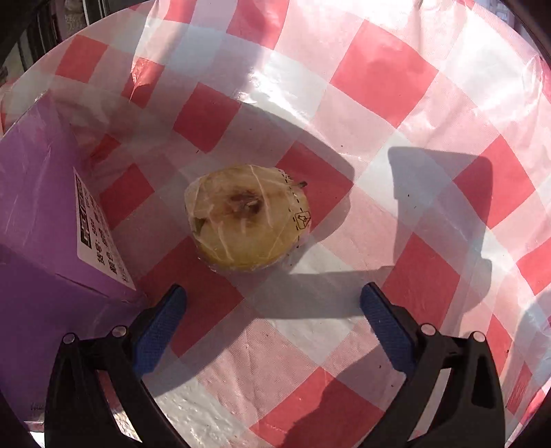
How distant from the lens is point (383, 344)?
7.8 centimetres

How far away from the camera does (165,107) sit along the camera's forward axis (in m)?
0.174

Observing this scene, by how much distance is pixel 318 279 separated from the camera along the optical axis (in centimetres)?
12.0

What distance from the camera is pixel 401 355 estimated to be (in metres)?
0.062

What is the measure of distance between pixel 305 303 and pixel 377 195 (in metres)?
0.092

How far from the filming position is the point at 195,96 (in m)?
0.162

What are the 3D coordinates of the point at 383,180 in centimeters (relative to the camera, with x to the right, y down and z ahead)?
(7.9, -3.4, 13.7)

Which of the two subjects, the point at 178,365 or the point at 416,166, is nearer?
the point at 178,365

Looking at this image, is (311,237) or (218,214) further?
(311,237)

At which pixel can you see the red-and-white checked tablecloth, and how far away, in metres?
[379, 83], 0.098 metres

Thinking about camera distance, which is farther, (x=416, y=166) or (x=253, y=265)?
(x=416, y=166)

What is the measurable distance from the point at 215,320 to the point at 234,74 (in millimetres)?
186

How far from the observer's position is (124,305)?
89 millimetres

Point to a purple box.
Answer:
(45, 214)

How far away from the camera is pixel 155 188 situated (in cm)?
15.6

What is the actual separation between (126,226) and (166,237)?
0.143ft

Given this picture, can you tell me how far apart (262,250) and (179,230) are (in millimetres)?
73

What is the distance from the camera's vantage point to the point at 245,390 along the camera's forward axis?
9.0cm

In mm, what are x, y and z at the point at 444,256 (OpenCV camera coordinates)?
(126, 22, 120)
